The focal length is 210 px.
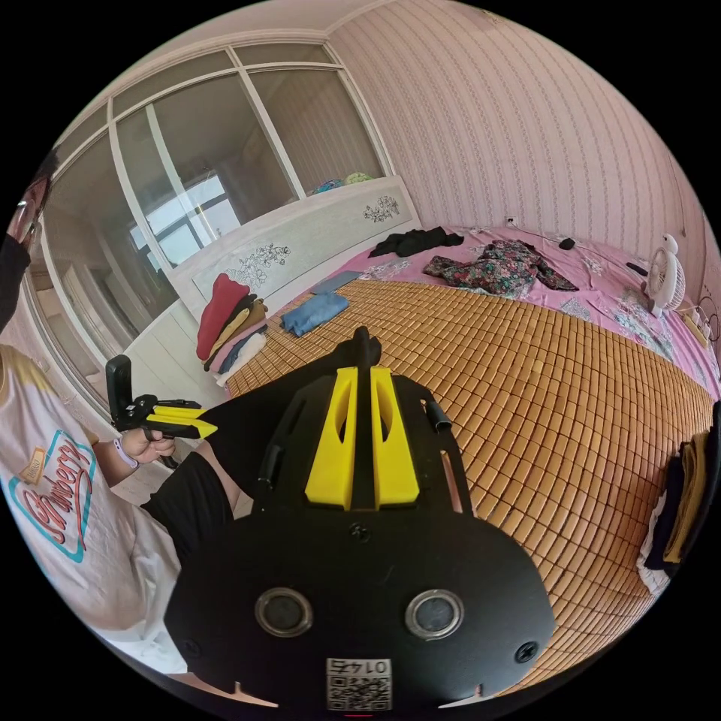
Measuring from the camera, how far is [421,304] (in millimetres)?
660

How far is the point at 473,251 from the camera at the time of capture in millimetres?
886

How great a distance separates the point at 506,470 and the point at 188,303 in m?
1.30

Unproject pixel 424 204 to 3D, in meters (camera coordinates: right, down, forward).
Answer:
(0.528, -1.346, 1.397)

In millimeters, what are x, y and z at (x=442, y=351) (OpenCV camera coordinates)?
(198, -36, 487)

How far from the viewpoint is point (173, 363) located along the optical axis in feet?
3.10

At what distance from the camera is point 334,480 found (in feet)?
0.20

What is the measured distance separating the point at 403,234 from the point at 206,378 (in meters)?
1.58

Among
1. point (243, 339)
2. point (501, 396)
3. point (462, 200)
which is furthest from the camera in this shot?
point (462, 200)

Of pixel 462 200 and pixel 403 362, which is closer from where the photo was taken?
pixel 403 362

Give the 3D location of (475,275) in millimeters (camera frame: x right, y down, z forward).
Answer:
(389, -309, 612)

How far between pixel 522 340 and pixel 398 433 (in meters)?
0.51

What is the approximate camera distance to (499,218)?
1.08 meters

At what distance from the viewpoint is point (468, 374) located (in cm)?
41.5

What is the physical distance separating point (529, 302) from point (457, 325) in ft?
0.84

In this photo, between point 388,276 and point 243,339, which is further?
point 388,276

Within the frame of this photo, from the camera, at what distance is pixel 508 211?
994 millimetres

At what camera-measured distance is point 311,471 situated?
0.06 m

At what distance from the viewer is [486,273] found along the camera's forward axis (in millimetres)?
589

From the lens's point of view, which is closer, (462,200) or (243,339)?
(243,339)

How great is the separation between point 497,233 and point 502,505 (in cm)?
142.1

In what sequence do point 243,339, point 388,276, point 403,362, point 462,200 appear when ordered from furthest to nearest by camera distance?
1. point 462,200
2. point 388,276
3. point 243,339
4. point 403,362

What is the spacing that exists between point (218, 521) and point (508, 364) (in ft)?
2.33
